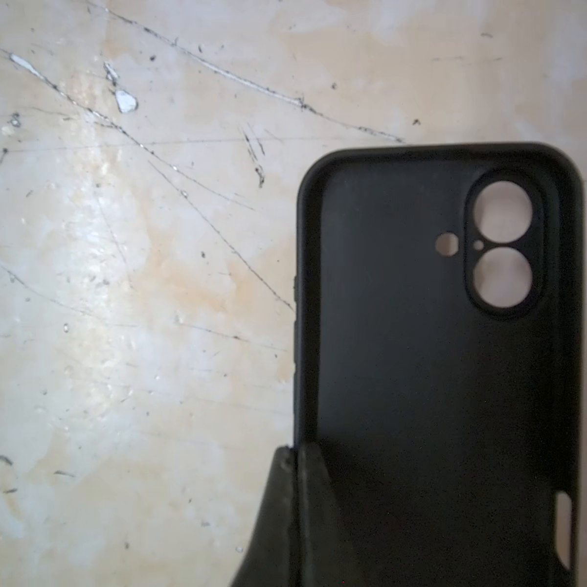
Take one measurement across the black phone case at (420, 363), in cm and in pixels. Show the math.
Real span ~ 9.7 cm
Edges: (297, 362), (580, 365)
Span in the image = sqrt((580 - 297)**2 + (365 - 362)**2) = 283 px
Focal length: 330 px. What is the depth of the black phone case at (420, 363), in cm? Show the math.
Distance = focal length * real span / span in the image = 330 * 9.7 / 283 = 11.3 cm
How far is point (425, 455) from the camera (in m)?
0.11
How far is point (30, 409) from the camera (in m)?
0.11
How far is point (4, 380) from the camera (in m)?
0.11
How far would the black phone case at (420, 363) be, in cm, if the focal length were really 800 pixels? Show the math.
Distance = focal length * real span / span in the image = 800 * 9.7 / 283 = 27.4 cm
